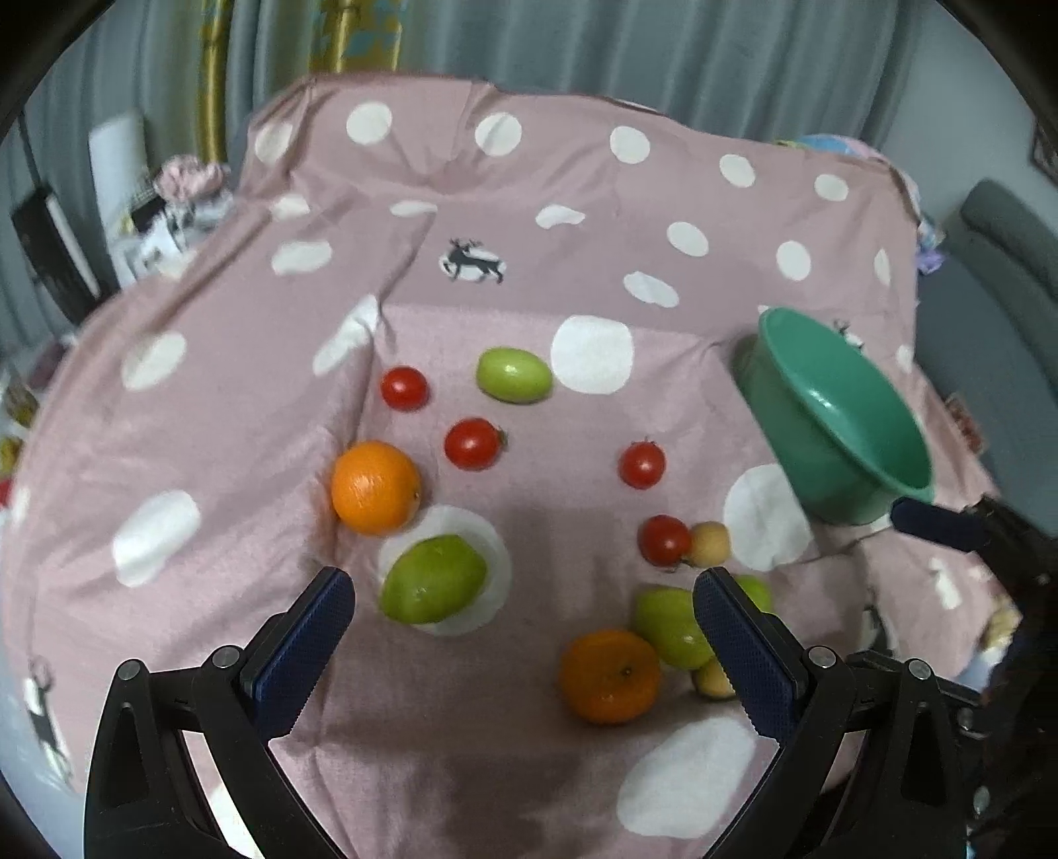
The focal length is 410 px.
Turned a quarter turn counterclockwise, would the yellowish fruit @ (711, 541) sit above the oval green fruit @ (508, 374) in the picture? Yes.
Which side, left or right, should the arm veer to deliberately nudge the yellowish fruit @ (711, 541)? Right.
